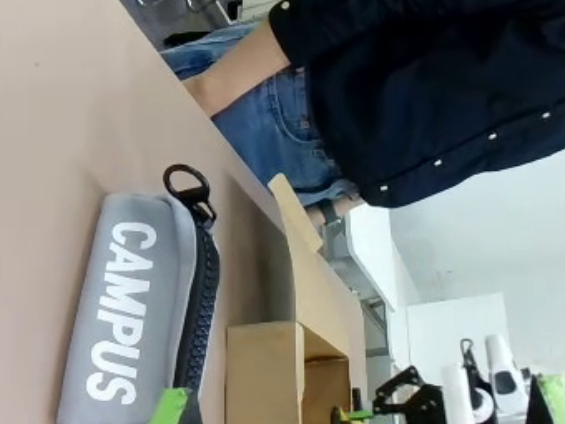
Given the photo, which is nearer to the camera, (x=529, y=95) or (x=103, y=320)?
(x=103, y=320)

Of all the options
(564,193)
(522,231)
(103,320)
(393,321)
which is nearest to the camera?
(103,320)

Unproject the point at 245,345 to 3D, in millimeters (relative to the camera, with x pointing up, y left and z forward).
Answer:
(-149, 43, 665)

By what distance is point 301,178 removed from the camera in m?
0.95

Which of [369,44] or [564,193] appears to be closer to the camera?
[369,44]

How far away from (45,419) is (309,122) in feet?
2.04

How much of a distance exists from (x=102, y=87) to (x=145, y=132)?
78 mm

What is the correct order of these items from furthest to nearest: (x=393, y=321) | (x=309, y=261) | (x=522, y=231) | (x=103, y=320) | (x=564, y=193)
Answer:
(x=522, y=231), (x=564, y=193), (x=393, y=321), (x=309, y=261), (x=103, y=320)

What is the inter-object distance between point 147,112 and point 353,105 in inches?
14.34

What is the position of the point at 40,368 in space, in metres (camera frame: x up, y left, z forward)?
(-0.108, 0.170, 0.389)

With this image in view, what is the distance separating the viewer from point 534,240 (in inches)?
130.98

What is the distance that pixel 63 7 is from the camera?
47.1 centimetres

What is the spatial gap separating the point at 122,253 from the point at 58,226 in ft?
0.18

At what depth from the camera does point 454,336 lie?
2.55 metres

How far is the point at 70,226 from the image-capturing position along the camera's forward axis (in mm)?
450

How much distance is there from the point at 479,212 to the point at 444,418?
262.6 centimetres

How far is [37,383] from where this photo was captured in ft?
1.25

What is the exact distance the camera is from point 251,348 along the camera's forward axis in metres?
0.66

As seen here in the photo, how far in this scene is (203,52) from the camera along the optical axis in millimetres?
926

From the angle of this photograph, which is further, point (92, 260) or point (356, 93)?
point (356, 93)

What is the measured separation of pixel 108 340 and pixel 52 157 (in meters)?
0.14

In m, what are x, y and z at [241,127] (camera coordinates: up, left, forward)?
(0.129, 0.063, 0.910)

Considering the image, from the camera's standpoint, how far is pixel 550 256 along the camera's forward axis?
348.0 centimetres
